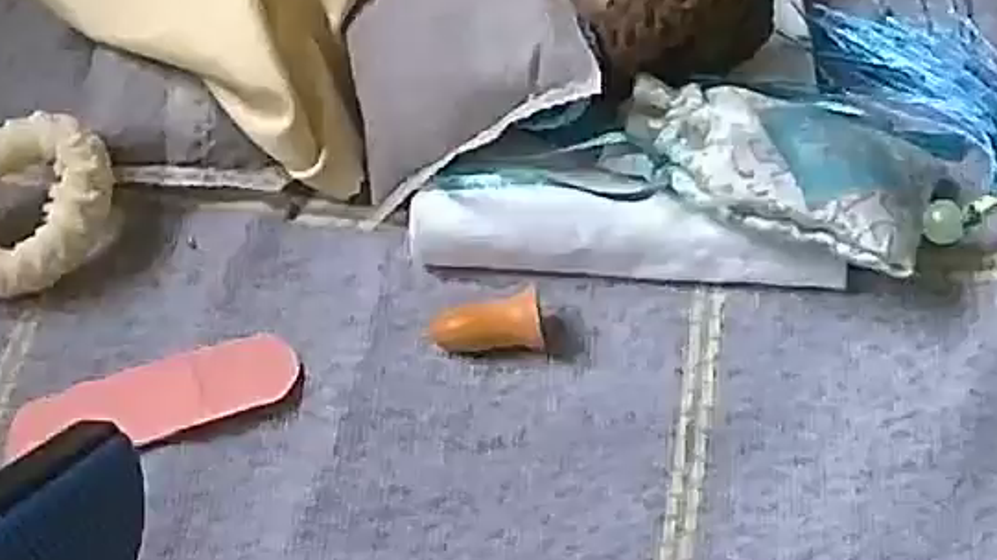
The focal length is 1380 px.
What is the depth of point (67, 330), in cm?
30.1
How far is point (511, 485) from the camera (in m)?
0.277
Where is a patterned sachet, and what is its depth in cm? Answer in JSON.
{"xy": [785, 174], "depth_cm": 28.9}
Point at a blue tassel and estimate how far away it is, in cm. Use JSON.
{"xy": [914, 81], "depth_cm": 33.4}
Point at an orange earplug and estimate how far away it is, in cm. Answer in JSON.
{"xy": [494, 325], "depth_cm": 29.3}
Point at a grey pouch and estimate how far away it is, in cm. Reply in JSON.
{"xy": [463, 26], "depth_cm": 31.4}
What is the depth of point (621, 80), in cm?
31.1
